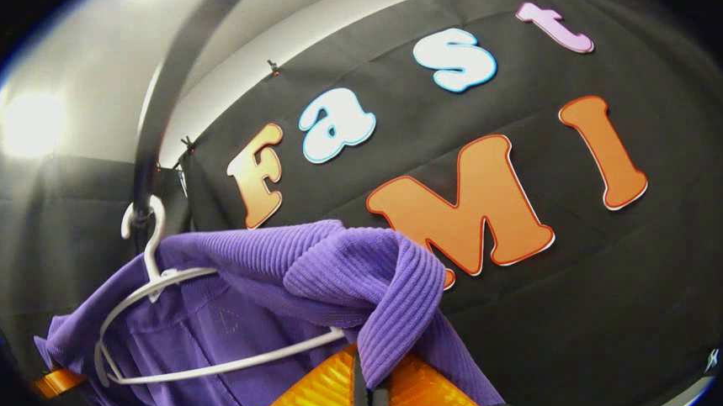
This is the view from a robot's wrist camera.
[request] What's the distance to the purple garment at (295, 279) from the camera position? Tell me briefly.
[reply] It's 12.7 cm away.
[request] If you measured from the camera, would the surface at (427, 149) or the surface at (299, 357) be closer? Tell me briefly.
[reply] The surface at (299, 357) is the nearer one.
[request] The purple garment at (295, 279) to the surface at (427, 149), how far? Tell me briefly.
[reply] About 58.1 cm.
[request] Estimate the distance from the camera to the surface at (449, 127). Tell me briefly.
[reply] 62.2 cm, roughly.
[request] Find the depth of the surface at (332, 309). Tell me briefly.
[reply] Roughly 12.8 cm from the viewpoint.
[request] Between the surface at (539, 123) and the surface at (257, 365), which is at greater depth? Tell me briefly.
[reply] My answer is the surface at (539, 123).
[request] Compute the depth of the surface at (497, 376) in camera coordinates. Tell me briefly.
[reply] It's about 50.7 cm away.
